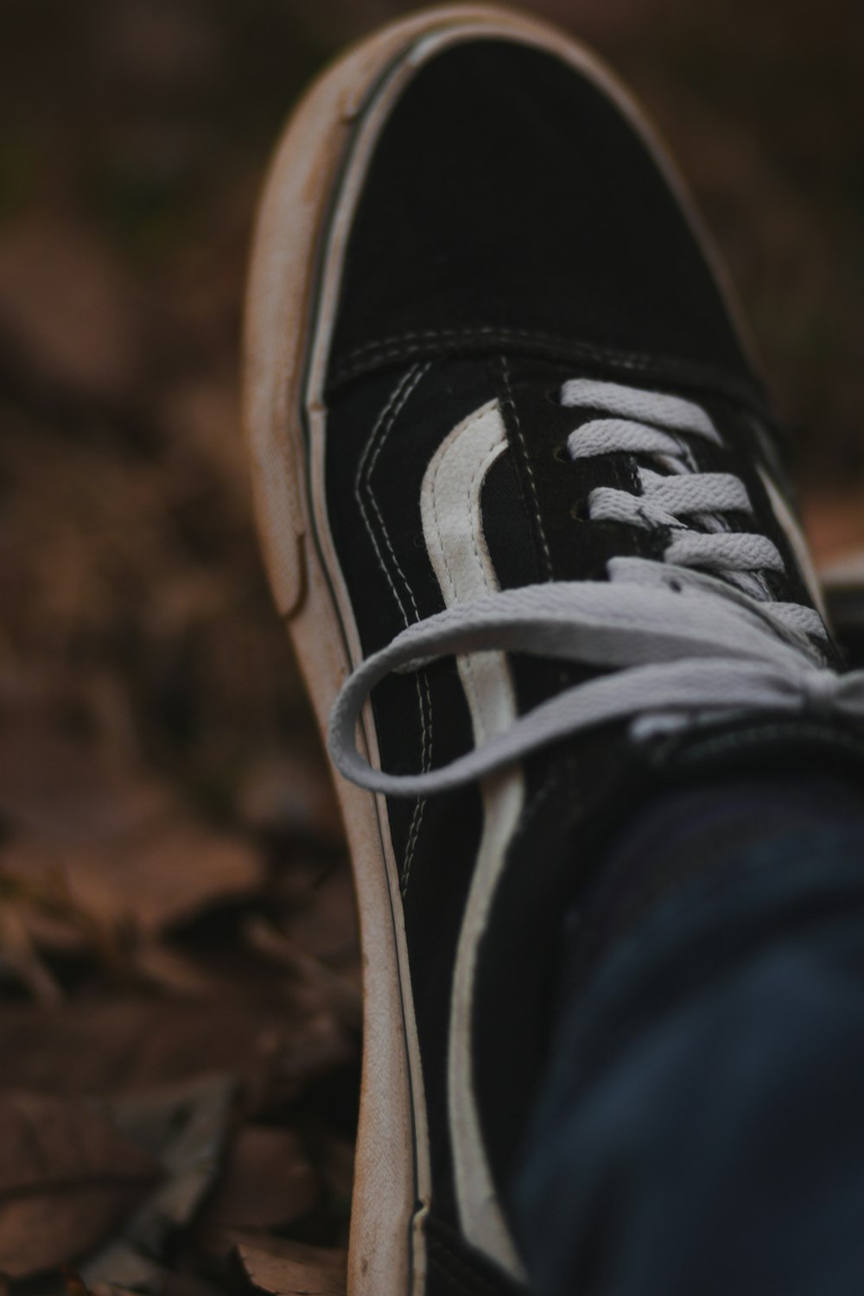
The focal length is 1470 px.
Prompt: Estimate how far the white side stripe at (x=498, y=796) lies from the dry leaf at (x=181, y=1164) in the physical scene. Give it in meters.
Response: 0.114 meters

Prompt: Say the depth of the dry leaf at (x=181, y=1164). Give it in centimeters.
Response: 32.4 centimeters

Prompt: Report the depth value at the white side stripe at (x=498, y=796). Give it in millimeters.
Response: 288 millimeters

